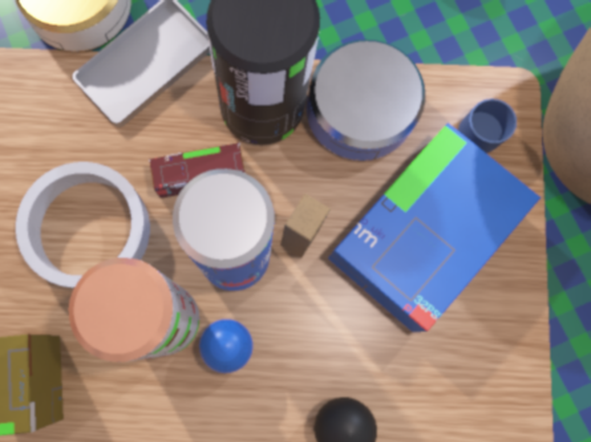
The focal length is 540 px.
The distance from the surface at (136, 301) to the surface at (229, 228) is 5.9 centimeters.
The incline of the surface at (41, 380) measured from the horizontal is 90 degrees.
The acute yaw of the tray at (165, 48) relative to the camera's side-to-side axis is 43 degrees.
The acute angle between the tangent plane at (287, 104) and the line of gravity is 0 degrees.
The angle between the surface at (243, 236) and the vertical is 90 degrees.
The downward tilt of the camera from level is 77 degrees.
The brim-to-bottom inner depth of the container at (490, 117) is 2.1 centimeters.
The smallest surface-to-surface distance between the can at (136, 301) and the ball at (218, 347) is 0.6 centimeters.
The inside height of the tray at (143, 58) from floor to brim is 0.8 centimeters.
